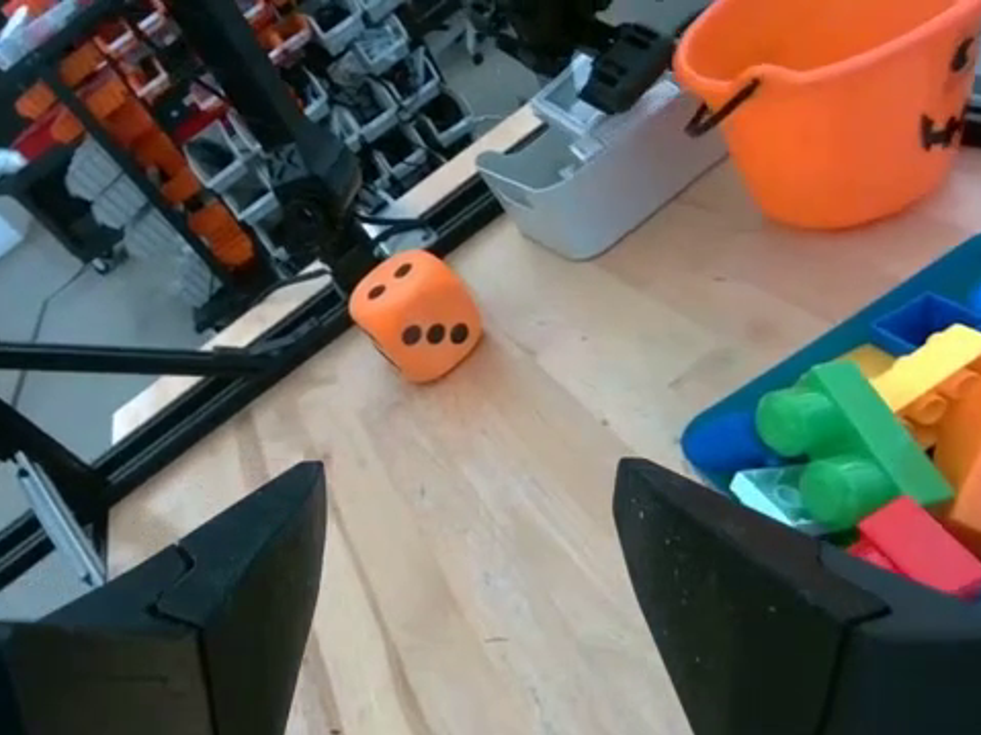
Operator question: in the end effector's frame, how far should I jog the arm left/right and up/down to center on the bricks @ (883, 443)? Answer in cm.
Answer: 16.8 cm right / 5.5 cm down
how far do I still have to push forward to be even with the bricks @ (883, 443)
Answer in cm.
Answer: 12.5 cm
